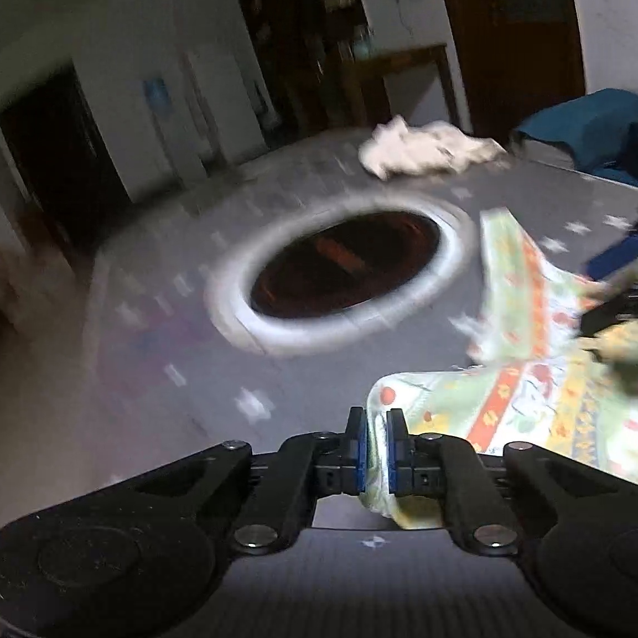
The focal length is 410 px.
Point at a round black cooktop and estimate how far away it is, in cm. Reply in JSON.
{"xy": [341, 266], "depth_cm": 45.7}
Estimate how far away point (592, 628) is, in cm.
3.6
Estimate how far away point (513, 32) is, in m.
1.897
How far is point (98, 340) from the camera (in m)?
0.483
